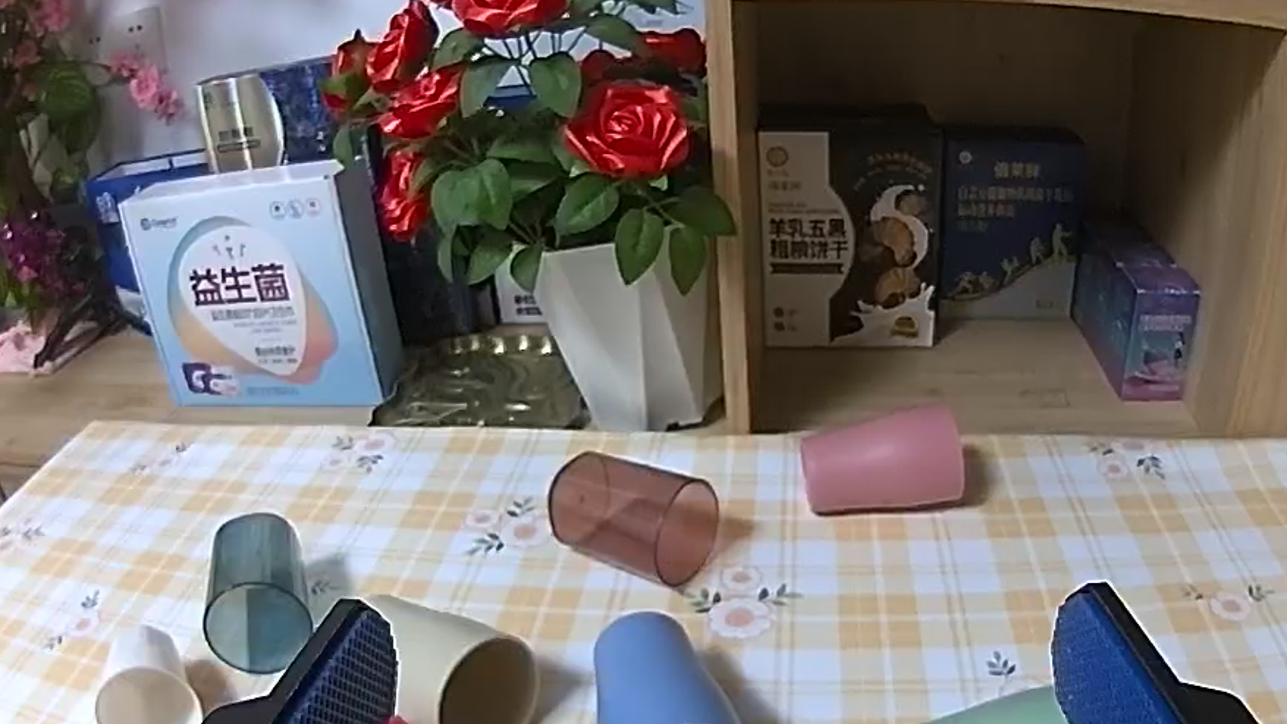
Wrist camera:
How long is the pink cup near <906, 460> physically?
1) 543 millimetres 2) 317 millimetres 3) 108 millimetres 4) 185 millimetres

3

Give me the direct distance from the pink cup near <906, 460> to the potted rose plant near <539, 128>.
1) 335 millimetres 2) 592 millimetres 3) 1047 millimetres 4) 189 millimetres

1

Is the breadth of the pink cup near <906, 460> smaller than 100 millimetres?
1) No 2) Yes

2

Guess how far the potted rose plant near <539, 128> is from the lens.
1) 2870 millimetres 2) 601 millimetres 3) 1704 millimetres 4) 1012 millimetres

2

Is the beige cup near <490, 685> nearer to the camera than the pink cup near <906, 460>, or the other way round?
1) the beige cup 2) the pink cup

1

